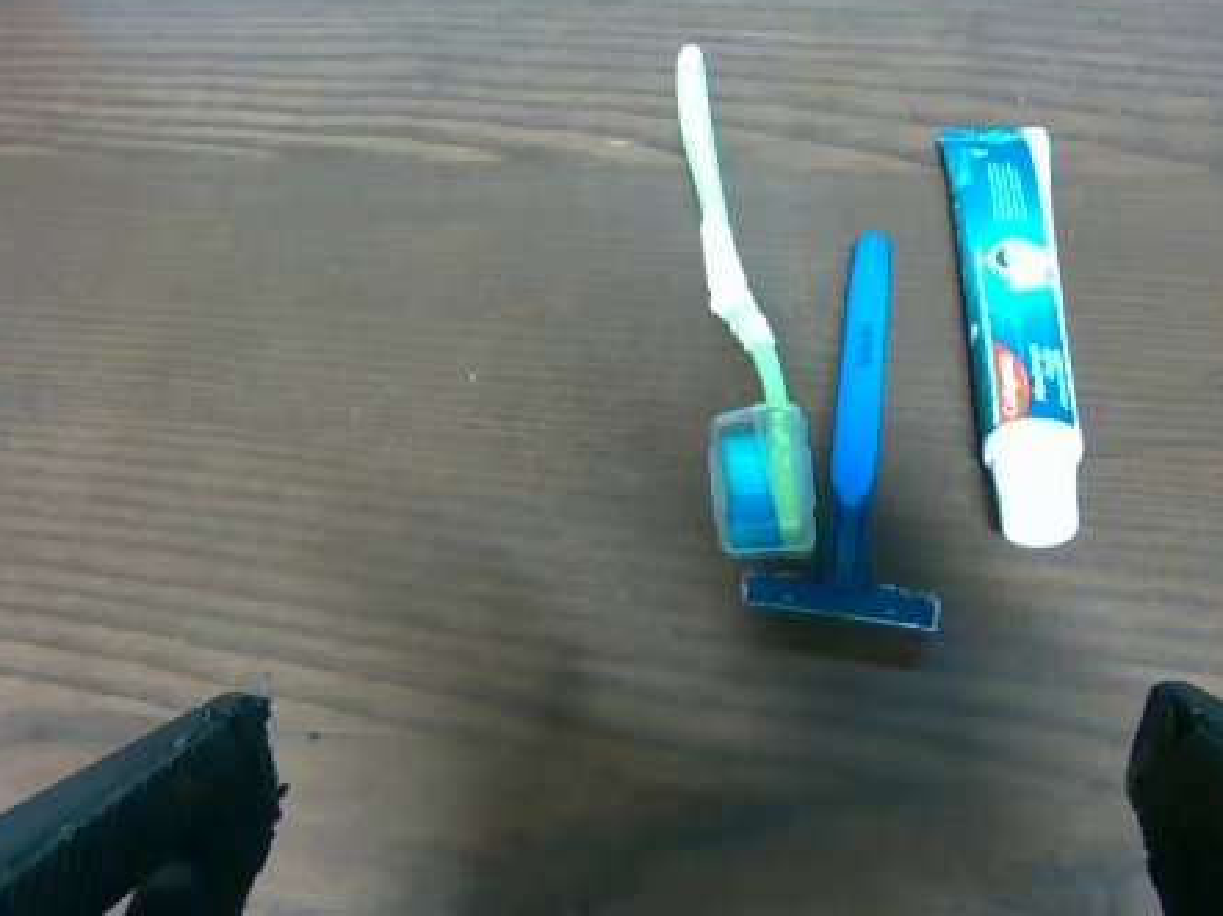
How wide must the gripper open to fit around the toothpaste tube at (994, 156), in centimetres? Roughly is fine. 2
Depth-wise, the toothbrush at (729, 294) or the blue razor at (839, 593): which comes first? blue razor
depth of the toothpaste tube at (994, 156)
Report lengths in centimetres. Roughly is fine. 26
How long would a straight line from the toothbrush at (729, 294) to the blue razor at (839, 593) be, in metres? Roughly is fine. 0.09
